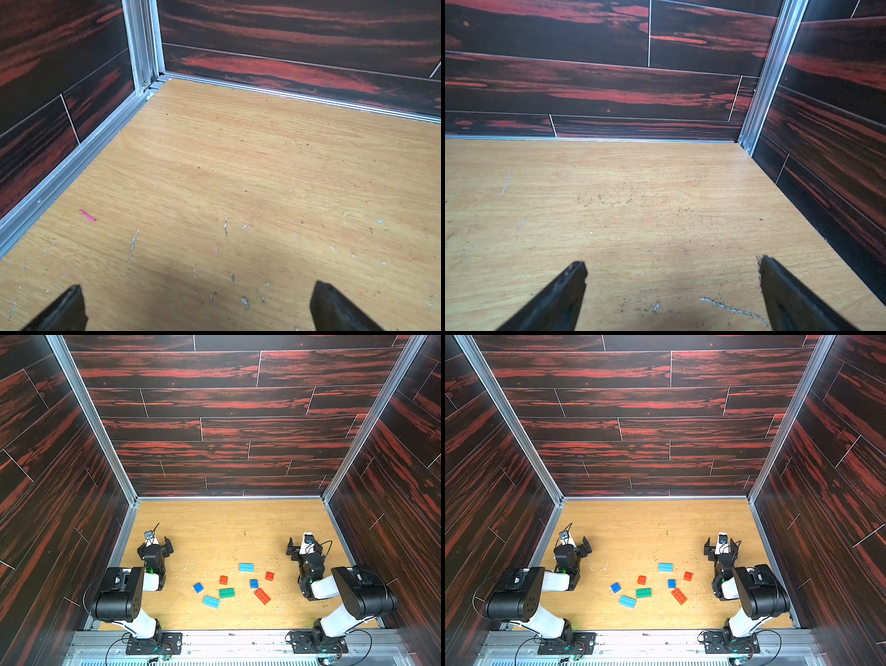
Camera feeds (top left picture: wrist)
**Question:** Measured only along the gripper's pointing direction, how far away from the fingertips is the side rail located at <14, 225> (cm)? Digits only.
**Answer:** 12.9

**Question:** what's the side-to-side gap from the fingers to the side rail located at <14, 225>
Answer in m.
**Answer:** left 0.189

